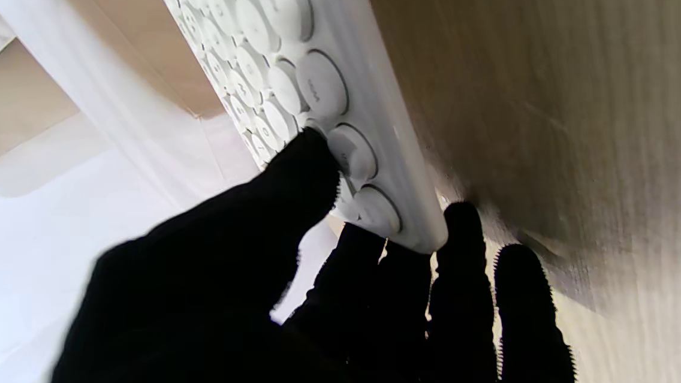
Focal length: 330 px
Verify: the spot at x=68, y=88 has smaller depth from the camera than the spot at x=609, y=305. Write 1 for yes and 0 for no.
0

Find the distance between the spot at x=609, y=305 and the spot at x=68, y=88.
53.2 cm

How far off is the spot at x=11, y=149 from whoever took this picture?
39.0 cm

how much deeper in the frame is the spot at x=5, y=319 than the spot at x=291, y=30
32.8 cm

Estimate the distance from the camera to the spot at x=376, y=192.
9.6 cm

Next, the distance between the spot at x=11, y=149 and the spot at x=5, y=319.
20.9 cm

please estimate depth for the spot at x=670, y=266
7.1 cm

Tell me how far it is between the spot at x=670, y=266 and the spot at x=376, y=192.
7.0 cm

